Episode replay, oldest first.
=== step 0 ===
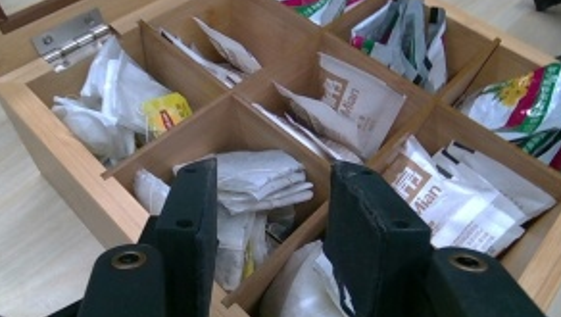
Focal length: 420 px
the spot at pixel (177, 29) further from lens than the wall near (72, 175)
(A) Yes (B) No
(A)
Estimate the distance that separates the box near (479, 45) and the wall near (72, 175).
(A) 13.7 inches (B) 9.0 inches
(B)
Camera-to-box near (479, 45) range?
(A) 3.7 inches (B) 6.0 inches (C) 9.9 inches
(C)
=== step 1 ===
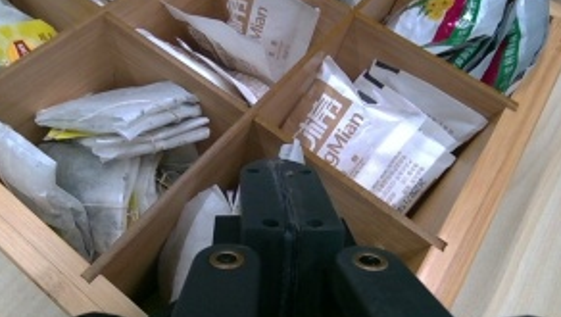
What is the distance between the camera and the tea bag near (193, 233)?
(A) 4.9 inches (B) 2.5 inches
(A)
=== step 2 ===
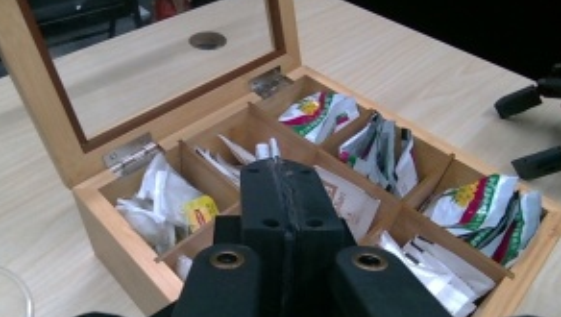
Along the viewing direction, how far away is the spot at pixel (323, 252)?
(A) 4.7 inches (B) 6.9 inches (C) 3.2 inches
(C)
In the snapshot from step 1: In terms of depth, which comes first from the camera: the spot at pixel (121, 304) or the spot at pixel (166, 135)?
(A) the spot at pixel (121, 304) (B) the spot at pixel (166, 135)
(A)
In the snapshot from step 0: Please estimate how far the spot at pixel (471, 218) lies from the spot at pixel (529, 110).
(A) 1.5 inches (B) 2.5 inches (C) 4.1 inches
(B)
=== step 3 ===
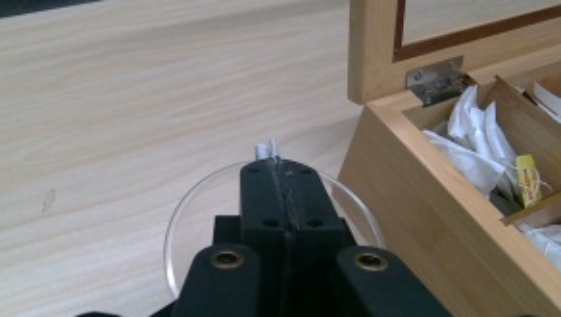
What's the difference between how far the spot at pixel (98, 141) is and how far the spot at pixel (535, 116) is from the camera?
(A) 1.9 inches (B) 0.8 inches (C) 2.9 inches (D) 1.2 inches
(A)
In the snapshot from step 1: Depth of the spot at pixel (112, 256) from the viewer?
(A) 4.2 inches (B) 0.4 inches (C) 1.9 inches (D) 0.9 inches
(A)
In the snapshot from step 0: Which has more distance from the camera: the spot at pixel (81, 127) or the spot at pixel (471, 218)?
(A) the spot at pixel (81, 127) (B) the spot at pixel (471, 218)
(B)
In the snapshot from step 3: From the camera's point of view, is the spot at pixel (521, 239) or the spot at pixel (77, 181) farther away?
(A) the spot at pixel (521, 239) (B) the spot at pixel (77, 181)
(B)
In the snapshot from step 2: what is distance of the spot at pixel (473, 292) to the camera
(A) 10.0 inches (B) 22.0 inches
(A)
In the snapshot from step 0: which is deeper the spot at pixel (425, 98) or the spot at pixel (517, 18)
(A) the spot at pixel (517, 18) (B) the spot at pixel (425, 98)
(A)
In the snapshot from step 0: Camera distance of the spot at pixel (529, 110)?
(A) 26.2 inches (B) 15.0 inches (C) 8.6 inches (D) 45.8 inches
(C)
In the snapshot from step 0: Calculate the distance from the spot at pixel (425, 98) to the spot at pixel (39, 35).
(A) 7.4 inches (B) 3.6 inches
(A)
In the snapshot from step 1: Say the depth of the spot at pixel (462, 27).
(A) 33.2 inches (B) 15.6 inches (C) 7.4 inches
(C)
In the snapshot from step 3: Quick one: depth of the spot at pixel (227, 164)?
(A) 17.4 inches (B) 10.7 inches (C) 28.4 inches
(B)
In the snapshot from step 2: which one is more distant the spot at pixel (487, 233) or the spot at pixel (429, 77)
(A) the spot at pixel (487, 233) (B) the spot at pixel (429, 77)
(B)
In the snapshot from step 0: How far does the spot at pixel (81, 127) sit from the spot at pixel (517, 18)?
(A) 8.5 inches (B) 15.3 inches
(B)
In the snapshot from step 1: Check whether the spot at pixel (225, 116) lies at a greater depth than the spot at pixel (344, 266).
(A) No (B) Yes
(B)
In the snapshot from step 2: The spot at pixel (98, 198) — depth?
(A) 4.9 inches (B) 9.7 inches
(B)
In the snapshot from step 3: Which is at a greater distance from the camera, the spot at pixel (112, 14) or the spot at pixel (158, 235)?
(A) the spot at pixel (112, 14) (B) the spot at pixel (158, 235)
(A)
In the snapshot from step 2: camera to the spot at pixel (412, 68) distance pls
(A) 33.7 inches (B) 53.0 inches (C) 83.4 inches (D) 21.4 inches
(D)
